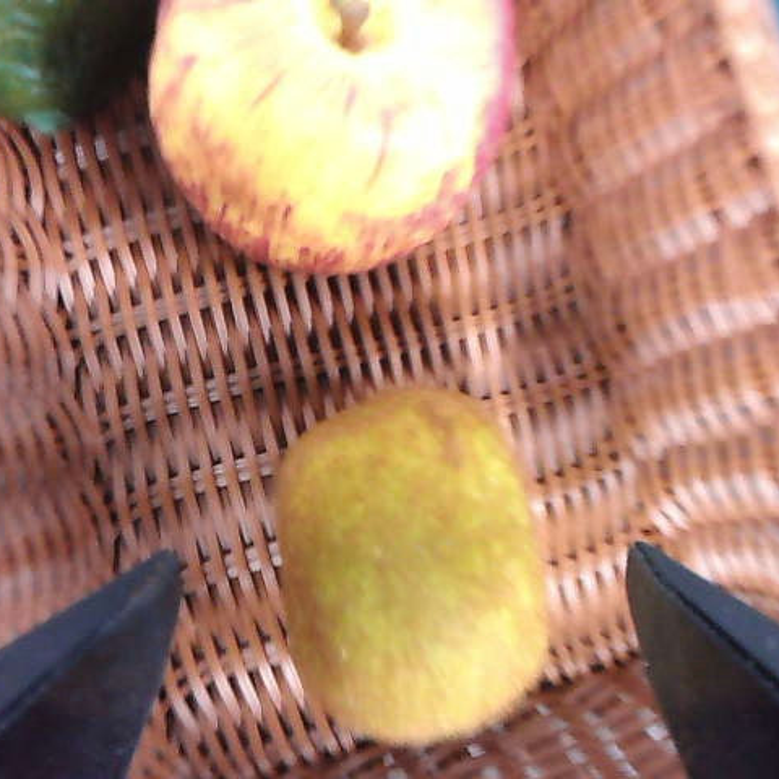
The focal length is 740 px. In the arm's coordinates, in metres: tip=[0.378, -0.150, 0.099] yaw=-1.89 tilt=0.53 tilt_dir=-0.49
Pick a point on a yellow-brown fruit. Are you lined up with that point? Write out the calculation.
Yellow-brown fruit: at (411, 560)
Going straight down, the gripper lands at: (403, 560)
Gap right in the picture ≈ 0.001 m
Gap up in the picture ≈ -0.001 m
Picture right, in the arm's axes = (cos(yaw), sin(yaw)) = (cos(-1.89), sin(-1.89)) = (-0.314, -0.949)
Picture up, in the arm's axes = (-sin(yaw), cos(yaw)) = (0.949, -0.314)
Move = gap right × picture right + gap up × picture up = 0.001 × (-0.314, -0.949) + (-0.001) × (0.949, -0.314) = (-0.001, -0.001) m
Goal = tip + move = (0.378, -0.150) + (-0.001, -0.001) = (0.377, -0.151) m
Distance to move = √((-0.001)² + (-0.001)²) = 0.001 m
Lined up (within 0.02 m)? 0.001 < 0.02, so yes
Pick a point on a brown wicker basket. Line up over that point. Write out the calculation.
Brown wicker basket: at (688, 325)
Going straight down, the gripper lands at: (403, 560)
Gap right in the picture ≈ 0.067 m
Gap up in the picture ≈ 0.051 m
Picture right, in the arm's axes = (cos(yaw), sin(yaw)) = (cos(-1.89), sin(-1.89)) = (-0.314, -0.949)
Picture up, in the arm's axes = (-sin(yaw), cos(yaw)) = (0.949, -0.314)
Move = gap right × picture right + gap up × picture up = 0.067 × (-0.314, -0.949) + 0.051 × (0.949, -0.314) = (0.027, -0.080) m
Goal = tip + move = (0.378, -0.150) + (0.027, -0.080) = (0.405, -0.230) m
Distance to move = √(0.027² + (-0.080)²) = 0.084 m
Lined up before moving (within 0.02 m)? 0.084 ≥ 0.02, so no
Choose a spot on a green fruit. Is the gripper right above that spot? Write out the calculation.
Green fruit: at (20, 59)
Going straight down, the gripper lands at: (403, 560)
Gap right in the picture ≈ -0.076 m
Gap up in the picture ≈ 0.098 m
Picture right, in the arm's axes = (cos(yaw), sin(yaw)) = (cos(-1.89), sin(-1.89)) = (-0.314, -0.949)
Picture up, in the arm's axes = (-sin(yaw), cos(yaw)) = (0.949, -0.314)
Move = gap right × picture right + gap up × picture up = -0.076 × (-0.314, -0.949) + 0.098 × (0.949, -0.314) = (0.117, 0.041) m
Goal = tip + move = (0.378, -0.150) + (0.117, 0.041) = (0.495, -0.109) m
Distance to move = √(0.117² + 0.041²) = 0.124 m
Lined up (within 0.02 m)? 0.124 ≥ 0.02, so no
